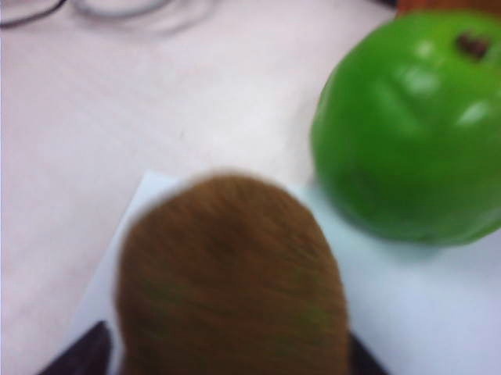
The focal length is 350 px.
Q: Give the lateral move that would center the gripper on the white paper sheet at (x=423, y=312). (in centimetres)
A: 6.4 to the right
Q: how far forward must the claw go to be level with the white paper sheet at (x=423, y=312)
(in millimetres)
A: 18
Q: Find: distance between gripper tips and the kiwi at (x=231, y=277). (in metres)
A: 0.017
